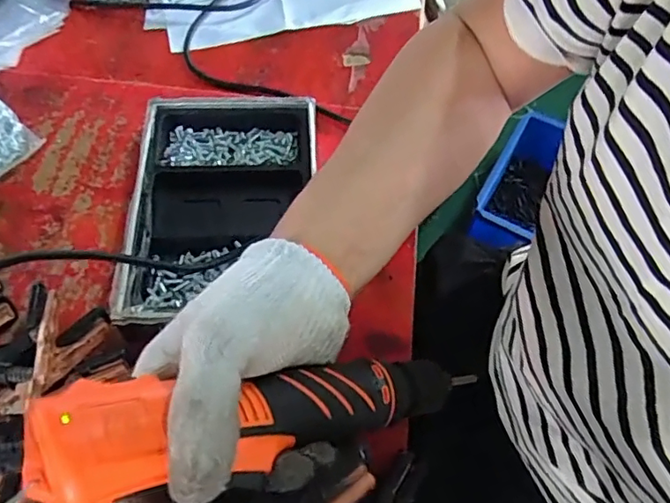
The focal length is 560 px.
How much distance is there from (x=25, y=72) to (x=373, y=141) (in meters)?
0.432

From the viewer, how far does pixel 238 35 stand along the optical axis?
63.3 cm

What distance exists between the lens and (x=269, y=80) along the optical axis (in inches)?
23.86

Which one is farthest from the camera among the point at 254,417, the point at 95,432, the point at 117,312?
the point at 117,312

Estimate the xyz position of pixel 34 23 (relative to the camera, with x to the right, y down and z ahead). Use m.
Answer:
(-0.332, -0.252, 0.605)

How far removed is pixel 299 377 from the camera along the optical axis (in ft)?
0.935

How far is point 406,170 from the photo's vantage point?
0.339 metres

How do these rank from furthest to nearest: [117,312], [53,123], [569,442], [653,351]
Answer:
1. [53,123]
2. [117,312]
3. [569,442]
4. [653,351]

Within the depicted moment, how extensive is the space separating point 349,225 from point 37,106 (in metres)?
0.411

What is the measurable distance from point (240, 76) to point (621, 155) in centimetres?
43.0

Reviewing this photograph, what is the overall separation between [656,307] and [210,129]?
400 millimetres

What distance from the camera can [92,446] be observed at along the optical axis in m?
0.216

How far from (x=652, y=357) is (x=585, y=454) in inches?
3.44

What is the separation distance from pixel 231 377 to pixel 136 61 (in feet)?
1.595

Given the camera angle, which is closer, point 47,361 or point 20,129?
point 47,361

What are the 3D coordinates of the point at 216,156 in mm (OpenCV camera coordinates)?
(-111, -89, 518)

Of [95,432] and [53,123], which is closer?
[95,432]

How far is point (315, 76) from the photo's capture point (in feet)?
1.990

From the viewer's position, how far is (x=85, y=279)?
46.2 cm

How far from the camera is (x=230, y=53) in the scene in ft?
2.033

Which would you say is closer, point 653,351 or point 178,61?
point 653,351

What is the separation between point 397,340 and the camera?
1.478ft

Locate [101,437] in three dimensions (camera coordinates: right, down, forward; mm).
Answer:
(-92, 73, 219)
